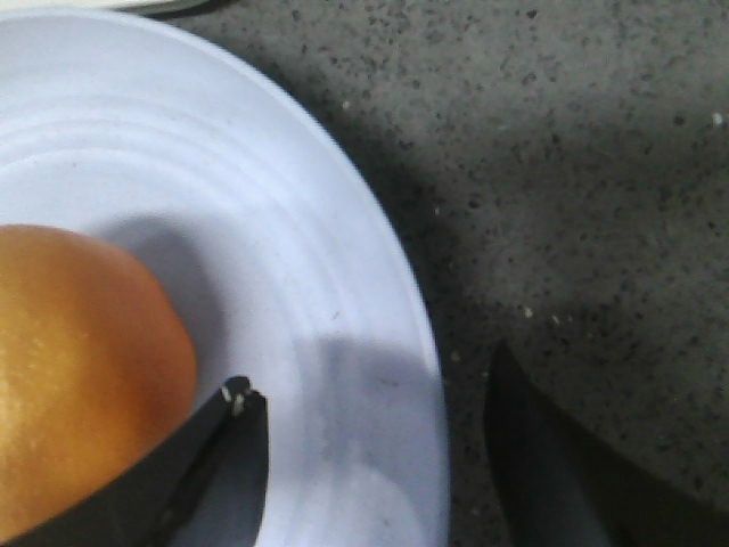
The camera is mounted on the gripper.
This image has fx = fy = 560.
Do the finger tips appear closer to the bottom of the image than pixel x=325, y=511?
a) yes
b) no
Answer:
b
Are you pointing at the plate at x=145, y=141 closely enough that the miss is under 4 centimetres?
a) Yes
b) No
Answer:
b
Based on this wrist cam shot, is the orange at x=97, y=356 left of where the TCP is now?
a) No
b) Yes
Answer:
b
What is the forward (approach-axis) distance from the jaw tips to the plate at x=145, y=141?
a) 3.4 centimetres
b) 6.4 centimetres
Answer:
b
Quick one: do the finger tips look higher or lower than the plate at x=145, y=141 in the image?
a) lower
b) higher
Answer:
a
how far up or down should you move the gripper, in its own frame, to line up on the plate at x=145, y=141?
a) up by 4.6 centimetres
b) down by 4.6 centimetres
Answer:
a
